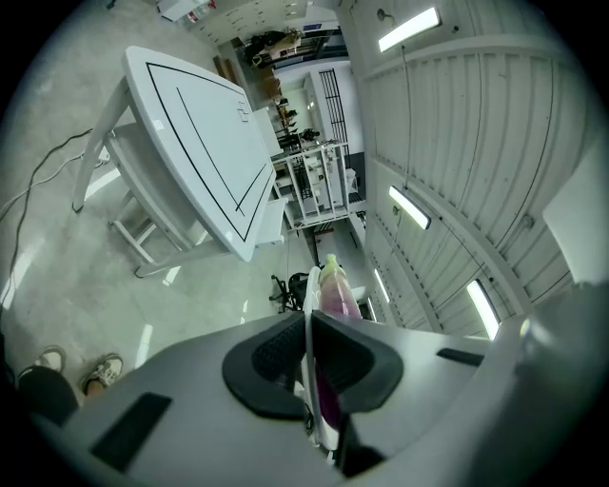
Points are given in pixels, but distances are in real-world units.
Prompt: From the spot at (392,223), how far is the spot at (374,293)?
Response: around 2.24 m

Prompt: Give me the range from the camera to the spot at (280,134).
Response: around 3.98 m

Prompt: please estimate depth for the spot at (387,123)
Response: around 2.07 m

